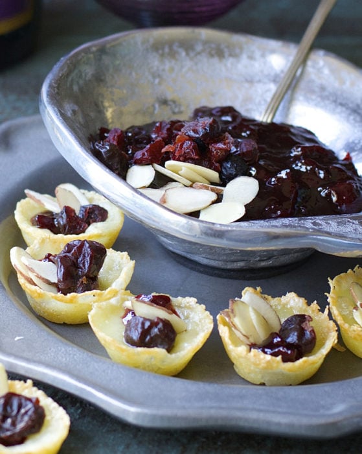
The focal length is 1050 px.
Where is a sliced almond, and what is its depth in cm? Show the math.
Position in the image: (187, 199)
Endpoints: (160, 200), (217, 197)
Size in pixels = √((217 − 160)² + (200 − 197)²) = 57 px
Real size ≈ 2.2 cm
Depth = focal length × real size ÷ size in pixels = 1050 × 2.2 ÷ 57 = 40.5 cm
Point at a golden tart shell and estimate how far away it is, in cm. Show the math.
Position in the image: (151, 356)
Endpoints: (94, 333), (207, 338)
Size in pixels = √((207 − 94)² + (338 − 333)²) = 113 px
Real size ≈ 4.0 cm
Depth = focal length × real size ÷ size in pixels = 1050 × 4.0 ÷ 113 = 37.2 cm
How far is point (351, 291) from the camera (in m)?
0.394
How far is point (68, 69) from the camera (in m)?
0.467
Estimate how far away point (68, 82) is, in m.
0.465
